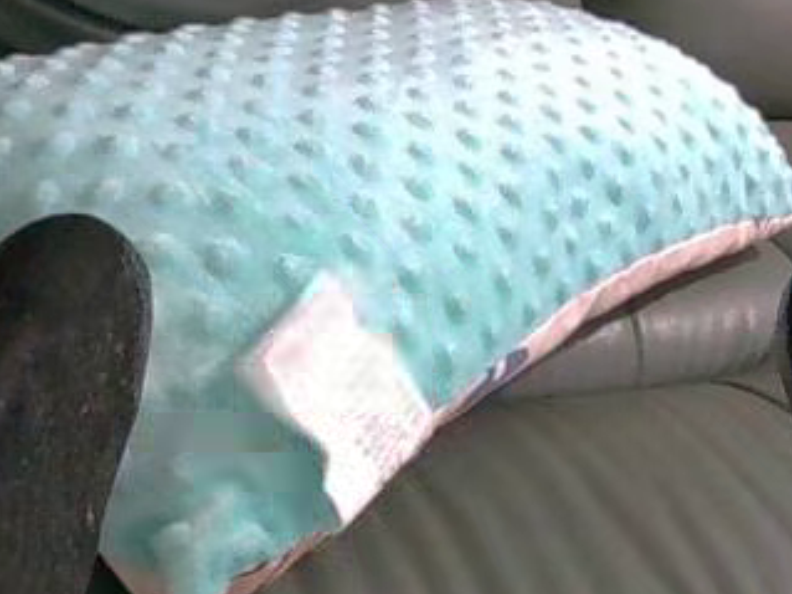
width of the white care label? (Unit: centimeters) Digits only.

5.3

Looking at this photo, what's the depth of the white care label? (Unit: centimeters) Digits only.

27.5

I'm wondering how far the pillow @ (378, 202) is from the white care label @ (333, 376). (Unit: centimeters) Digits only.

7.5

